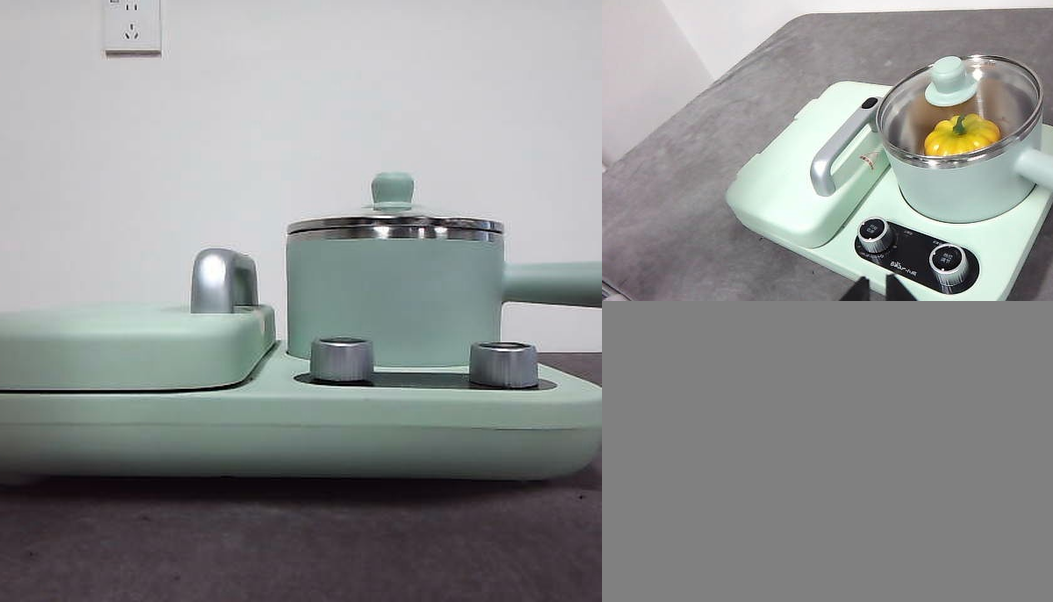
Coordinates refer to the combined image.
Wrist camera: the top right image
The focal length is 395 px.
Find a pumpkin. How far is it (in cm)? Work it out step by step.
Pixel: (962, 136)
Edge pixels: (925, 138), (1000, 129)
Apparent span = √((1000 − 925)² + (138 − 129)²) = 76 px
Physical span ≈ 7.6 cm
Depth = focal length × physical span ÷ apparent span = 395 × 7.6 ÷ 76 = 39.5 cm
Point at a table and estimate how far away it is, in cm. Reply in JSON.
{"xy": [693, 222], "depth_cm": 61.3}
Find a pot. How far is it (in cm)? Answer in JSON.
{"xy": [965, 182], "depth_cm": 35.0}
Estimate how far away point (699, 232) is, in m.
0.59
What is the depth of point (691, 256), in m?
0.56
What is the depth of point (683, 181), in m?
0.70
